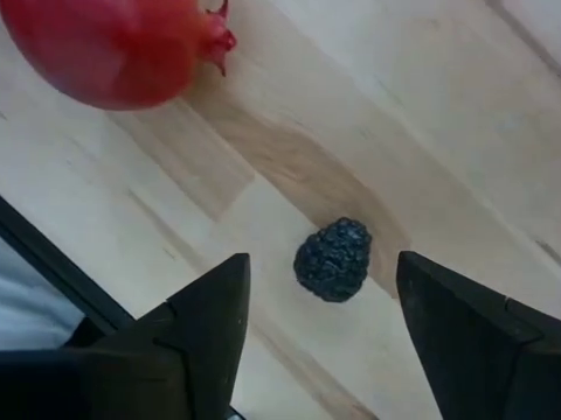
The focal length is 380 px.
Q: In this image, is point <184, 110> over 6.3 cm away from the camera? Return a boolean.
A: True
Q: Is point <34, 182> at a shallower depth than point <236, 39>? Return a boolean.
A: False
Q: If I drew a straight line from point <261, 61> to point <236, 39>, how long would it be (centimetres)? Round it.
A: 1
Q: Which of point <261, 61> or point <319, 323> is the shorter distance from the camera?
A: point <261, 61>
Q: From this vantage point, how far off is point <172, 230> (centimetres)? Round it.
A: 16
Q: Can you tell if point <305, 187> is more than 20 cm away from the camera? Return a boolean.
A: False
